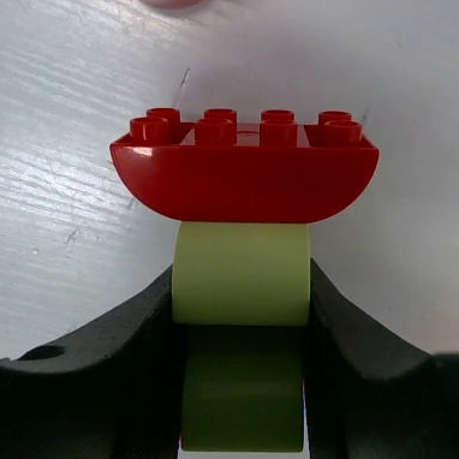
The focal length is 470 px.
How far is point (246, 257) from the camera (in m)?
0.114
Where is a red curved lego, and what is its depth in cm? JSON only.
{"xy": [244, 170], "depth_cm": 11.2}
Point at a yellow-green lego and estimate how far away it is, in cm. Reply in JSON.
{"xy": [242, 258], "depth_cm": 11.3}
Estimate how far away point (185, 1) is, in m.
0.149
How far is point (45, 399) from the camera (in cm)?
4.9
